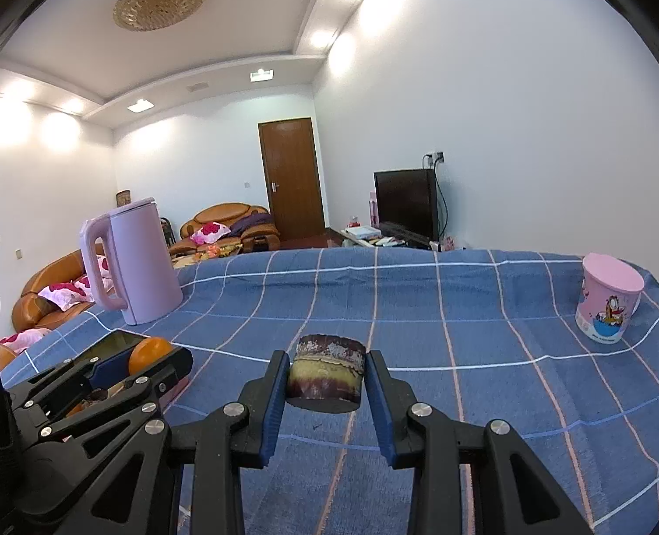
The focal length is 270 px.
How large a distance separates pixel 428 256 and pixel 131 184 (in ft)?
15.821

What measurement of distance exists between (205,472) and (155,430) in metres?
0.025

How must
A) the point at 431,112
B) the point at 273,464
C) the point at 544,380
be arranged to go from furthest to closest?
1. the point at 431,112
2. the point at 544,380
3. the point at 273,464

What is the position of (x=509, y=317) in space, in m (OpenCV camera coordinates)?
(0.235, 0.060, 0.288)

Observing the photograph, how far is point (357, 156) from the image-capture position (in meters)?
2.800

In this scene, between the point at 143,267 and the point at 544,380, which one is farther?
the point at 143,267

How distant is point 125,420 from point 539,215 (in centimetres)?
132.0

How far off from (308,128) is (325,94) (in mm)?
823

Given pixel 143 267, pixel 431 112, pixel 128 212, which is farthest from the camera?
pixel 431 112

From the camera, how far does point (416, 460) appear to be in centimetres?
5.9

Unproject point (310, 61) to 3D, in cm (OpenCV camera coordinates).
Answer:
(-24.7, -295.5, 301.2)

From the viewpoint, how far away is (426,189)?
58.67 inches

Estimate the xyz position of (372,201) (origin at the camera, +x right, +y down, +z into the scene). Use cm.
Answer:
(39.2, -59.9, 237.1)

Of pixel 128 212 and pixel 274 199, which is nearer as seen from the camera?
pixel 128 212

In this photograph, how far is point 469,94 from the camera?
1.070 metres

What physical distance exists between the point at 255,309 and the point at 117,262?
0.867 feet

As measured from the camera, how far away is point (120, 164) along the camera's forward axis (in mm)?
3287

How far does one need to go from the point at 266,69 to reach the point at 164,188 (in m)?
2.438

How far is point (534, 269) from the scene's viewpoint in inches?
12.01

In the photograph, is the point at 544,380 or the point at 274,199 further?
the point at 274,199

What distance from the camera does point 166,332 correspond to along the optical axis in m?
0.352

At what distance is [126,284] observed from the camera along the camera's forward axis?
0.373 m

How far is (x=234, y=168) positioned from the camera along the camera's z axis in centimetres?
392.1
